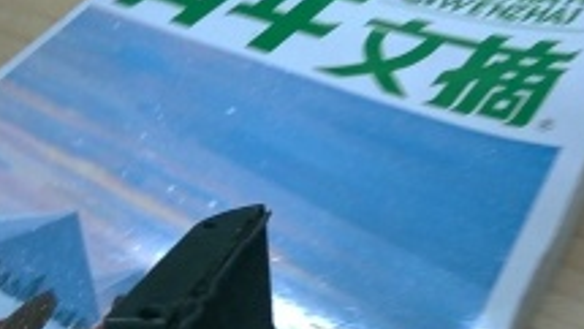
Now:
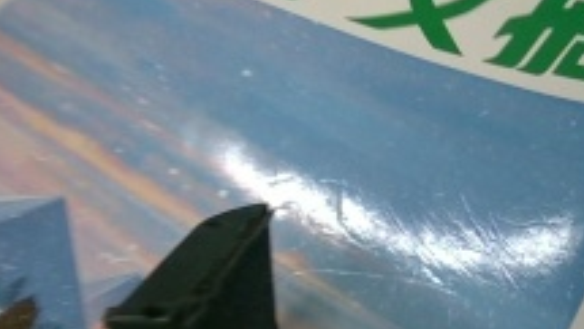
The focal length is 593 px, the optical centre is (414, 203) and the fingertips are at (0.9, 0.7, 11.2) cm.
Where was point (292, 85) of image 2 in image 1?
[269, 120]
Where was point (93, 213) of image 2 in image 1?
[103, 223]
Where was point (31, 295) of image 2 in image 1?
[49, 289]
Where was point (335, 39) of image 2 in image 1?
[304, 84]
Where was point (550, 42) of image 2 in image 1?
[474, 90]
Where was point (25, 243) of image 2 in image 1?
[44, 249]
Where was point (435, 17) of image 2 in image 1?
[385, 68]
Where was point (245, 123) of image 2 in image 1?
[231, 150]
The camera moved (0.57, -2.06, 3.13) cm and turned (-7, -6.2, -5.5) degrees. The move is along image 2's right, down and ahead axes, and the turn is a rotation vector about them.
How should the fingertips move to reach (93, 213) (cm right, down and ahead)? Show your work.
Match in image 1: (103, 223)
Lens distortion: small
With the camera's turn undone = (103, 223) rotated by (7, 6.2, 5.5) degrees = (182, 126)
Parallax in x = 182 - 93 = 89 px
Pixels from centre = 182 - 414 = -232 px
Depth = (focal length * move right - pixels from centre * move ahead) / parallax = (593 * 0.57 - (-232) * 3.13) / 89 = (338.01 - (-726.16)) / 89 = 1064.17 / 89 = 12.0 cm
Right of the camera = (x - centre x) * depth / focal length = (93 - 414) * 12.0 / 593 = -6.5 cm
Down from the camera = (y - centre y) * depth / focal length = (213 - 203) * 12.0 / 593 = 0.2 cm
From the fingertips = (right, down, depth) - fingertips = (-6.5, 0.2, 12.0) - (0.9, 0.7, 11.2) = (-7.4, -0.5, 0.8) cm
Between the fingers? no
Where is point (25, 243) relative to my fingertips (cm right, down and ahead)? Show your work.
Match in image 1: (44, 249)
Lens distortion: small
With the camera's turn undone = (44, 249) rotated by (7, 6.2, 5.5) degrees = (128, 145)
Parallax in x = 128 - 25 = 103 px
Pixels from centre = 128 - 414 = -286 px
Depth = (focal length * move right - pixels from centre * move ahead) / parallax = (593 * 0.57 - (-286) * 3.13) / 103 = (338.01 - (-895.18)) / 103 = 1233.19 / 103 = 12.0 cm
Right of the camera = (x - centre x) * depth / focal length = (25 - 414) * 12.0 / 593 = -7.9 cm
Down from the camera = (y - centre y) * depth / focal length = (243 - 203) * 12.0 / 593 = 0.8 cm
From the fingertips = (right, down, depth) - fingertips = (-7.9, 0.8, 12.0) - (0.9, 0.7, 11.2) = (-8.8, 0.1, 0.8) cm
Between the fingers? no
